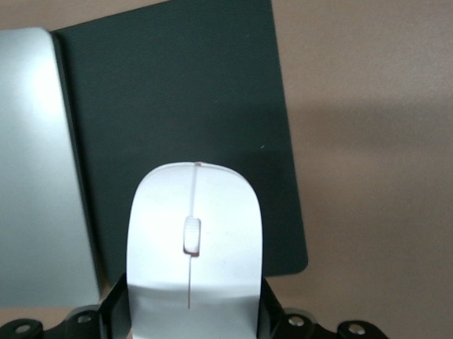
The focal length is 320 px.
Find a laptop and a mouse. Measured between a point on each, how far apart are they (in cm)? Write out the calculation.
Laptop: at (8, 161), depth ≈ 22.8 cm
Mouse: at (194, 259), depth ≈ 12.3 cm
Offset in the image plane ≈ 15.0 cm
Depth offset = 22.8 - 12.3 = 10.5 cm
Straight-line distance = √(offset in the image plane² + depth offset²) = √(15.0² + 10.5²) = 18.3 cm
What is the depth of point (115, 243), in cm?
24.9
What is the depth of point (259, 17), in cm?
20.3
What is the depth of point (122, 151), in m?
0.23
